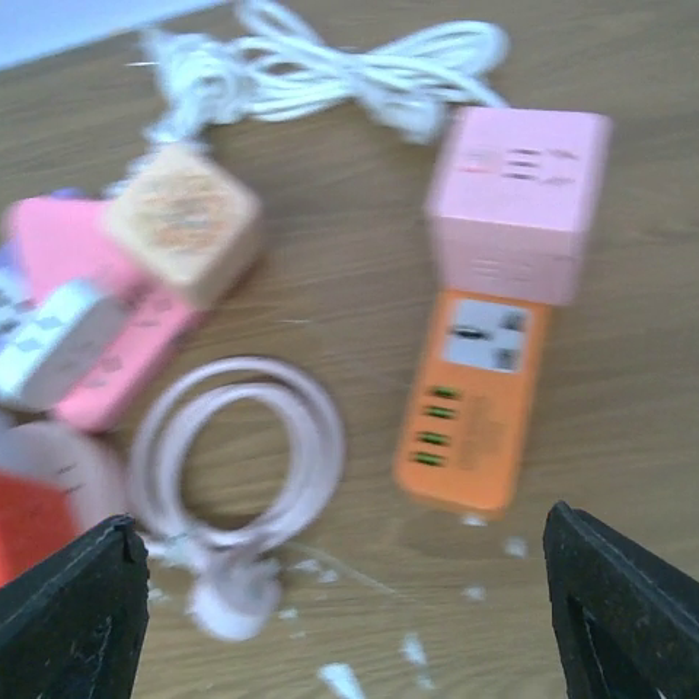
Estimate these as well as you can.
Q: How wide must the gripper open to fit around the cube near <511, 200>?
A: 6.3 centimetres
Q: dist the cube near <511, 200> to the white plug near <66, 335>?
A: 19.9 centimetres
